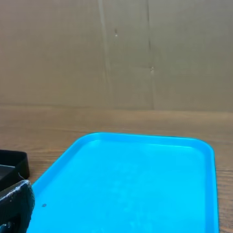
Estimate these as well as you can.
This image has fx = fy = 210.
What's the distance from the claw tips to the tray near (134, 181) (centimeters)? 28.2 centimetres.
